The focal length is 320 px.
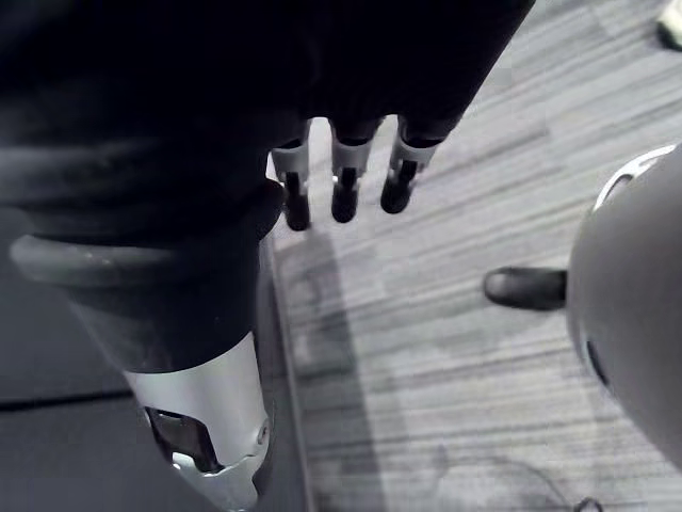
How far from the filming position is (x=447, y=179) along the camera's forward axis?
64.4cm

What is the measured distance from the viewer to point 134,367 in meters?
0.065

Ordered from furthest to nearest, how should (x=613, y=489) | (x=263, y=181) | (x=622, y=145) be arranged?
(x=622, y=145) → (x=613, y=489) → (x=263, y=181)

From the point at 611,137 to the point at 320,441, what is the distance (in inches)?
30.00

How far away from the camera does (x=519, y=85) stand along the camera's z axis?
61.4cm

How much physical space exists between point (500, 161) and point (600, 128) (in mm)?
155

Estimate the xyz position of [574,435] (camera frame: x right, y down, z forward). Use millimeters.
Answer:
(363, 253, 479)

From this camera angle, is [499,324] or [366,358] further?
[366,358]

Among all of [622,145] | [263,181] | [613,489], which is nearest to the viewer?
[263,181]

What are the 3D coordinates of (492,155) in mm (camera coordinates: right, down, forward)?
(304, -211, 611)

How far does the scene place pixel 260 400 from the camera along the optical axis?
88 mm

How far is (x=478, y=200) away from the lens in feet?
1.993

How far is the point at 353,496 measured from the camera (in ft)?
2.005

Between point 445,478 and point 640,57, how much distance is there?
781mm

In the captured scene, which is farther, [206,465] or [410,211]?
[410,211]

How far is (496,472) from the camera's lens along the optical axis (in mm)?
514

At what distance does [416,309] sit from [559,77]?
496 mm

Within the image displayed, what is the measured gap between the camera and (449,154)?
65.2cm

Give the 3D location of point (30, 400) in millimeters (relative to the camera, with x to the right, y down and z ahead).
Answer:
(-189, 84, 199)

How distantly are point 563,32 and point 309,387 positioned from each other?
33.62 inches

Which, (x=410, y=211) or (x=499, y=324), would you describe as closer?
(x=499, y=324)

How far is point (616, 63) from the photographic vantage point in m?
0.543

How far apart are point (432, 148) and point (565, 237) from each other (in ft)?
1.726
